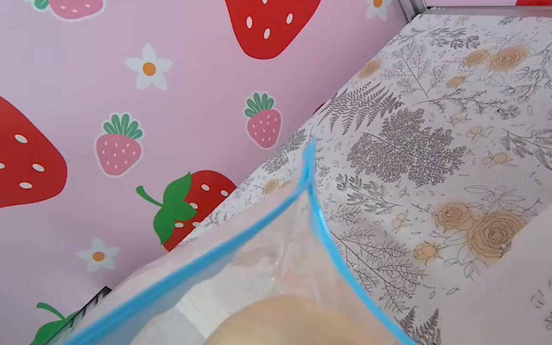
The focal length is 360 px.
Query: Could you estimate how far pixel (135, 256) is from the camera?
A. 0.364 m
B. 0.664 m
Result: B.
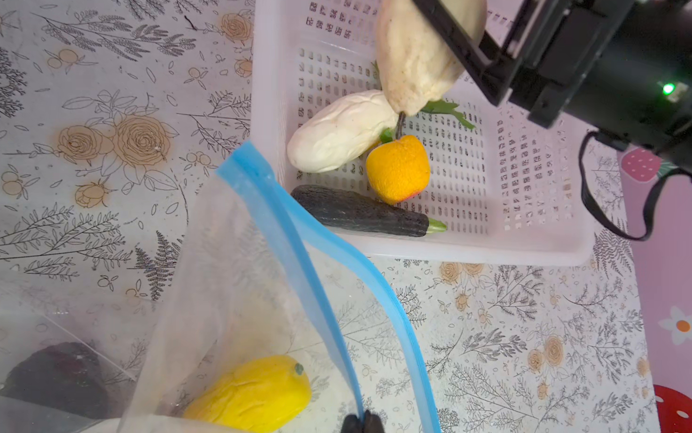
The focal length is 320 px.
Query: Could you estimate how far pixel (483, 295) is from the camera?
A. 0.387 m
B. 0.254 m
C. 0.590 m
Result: A.
